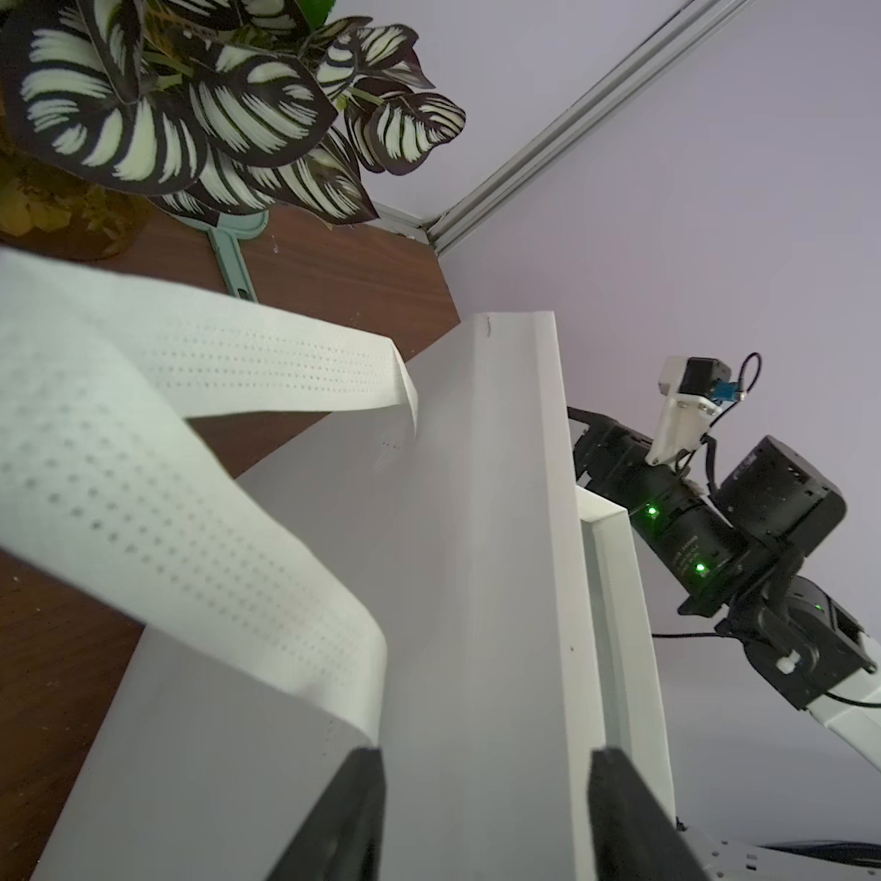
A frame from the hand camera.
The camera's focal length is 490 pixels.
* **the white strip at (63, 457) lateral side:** left
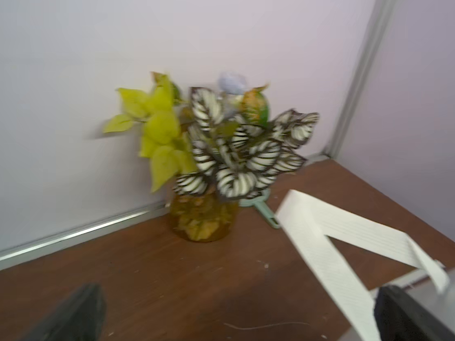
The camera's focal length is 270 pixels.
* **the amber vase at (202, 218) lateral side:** left
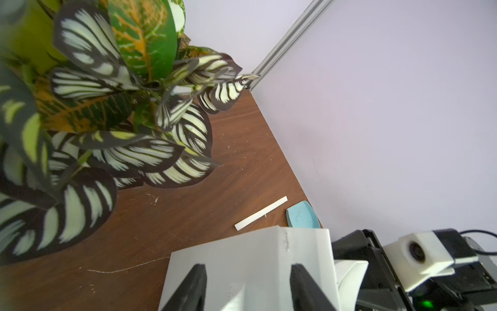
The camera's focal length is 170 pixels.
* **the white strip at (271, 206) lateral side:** right
